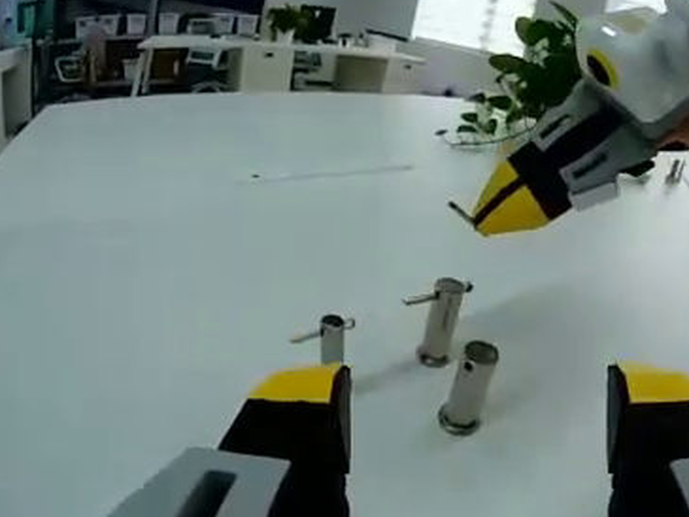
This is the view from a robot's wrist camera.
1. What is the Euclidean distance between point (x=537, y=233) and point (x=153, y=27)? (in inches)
197.3in.
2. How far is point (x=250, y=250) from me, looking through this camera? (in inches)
15.1in.
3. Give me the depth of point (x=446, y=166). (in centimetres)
64.2cm.
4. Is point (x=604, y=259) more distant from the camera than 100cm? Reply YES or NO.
NO.
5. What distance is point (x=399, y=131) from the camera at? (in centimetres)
81.3cm.
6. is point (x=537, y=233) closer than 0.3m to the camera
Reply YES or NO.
NO.
